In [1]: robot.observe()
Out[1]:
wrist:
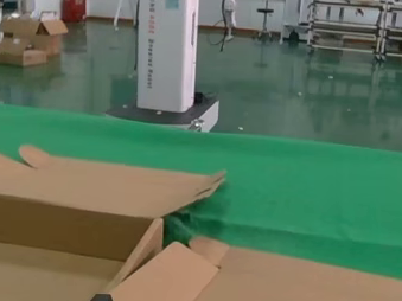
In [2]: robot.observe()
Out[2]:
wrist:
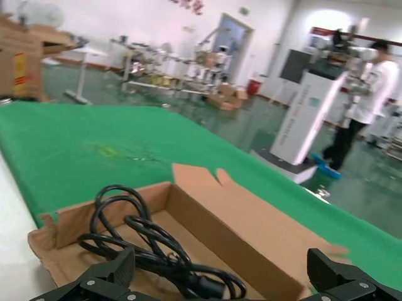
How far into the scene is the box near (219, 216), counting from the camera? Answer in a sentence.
It's roughly 0.36 m from the lens.
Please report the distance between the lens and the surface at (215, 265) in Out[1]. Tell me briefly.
About 0.47 m from the camera.
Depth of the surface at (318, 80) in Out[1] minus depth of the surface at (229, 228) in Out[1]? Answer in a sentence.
It's 3.99 m farther away.
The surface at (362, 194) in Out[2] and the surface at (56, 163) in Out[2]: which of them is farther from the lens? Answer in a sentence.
The surface at (362, 194) in Out[2] is farther.
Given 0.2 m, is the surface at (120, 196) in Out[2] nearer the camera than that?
no
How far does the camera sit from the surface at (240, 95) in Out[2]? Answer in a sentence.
It's roughly 5.24 m from the lens.
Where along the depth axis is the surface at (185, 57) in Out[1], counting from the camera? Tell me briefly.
Estimated at 2.58 m.
